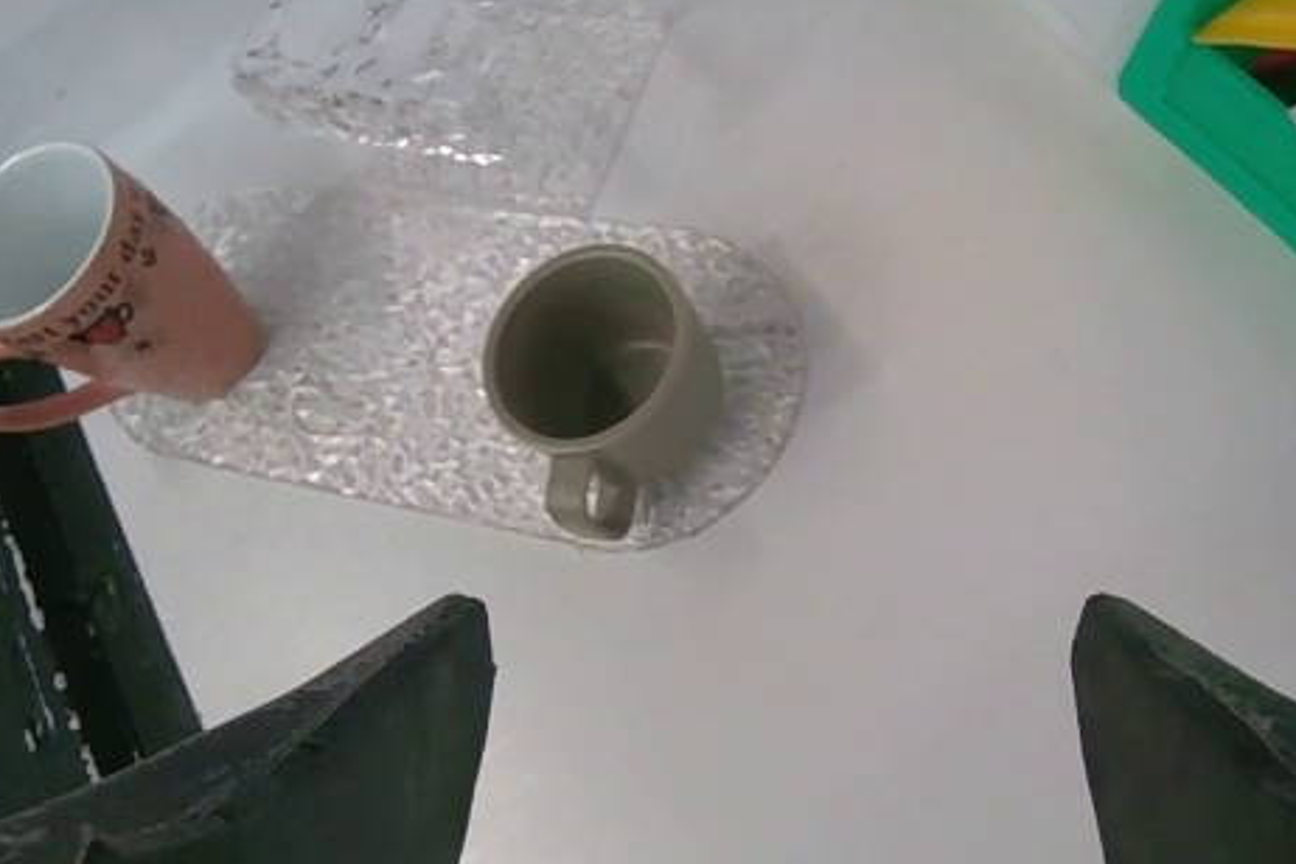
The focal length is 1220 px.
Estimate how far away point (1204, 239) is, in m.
0.380
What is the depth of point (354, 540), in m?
0.424
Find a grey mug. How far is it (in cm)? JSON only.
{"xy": [607, 385], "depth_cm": 40.5}
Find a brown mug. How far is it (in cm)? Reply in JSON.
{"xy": [88, 287], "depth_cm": 37.5}
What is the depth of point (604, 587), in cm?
39.2
